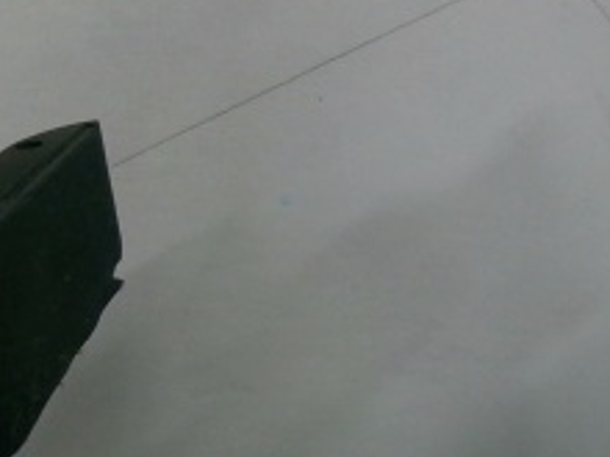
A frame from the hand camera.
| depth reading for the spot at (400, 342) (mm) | 117 |
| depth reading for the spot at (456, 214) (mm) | 126 |
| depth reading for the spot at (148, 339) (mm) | 115 |
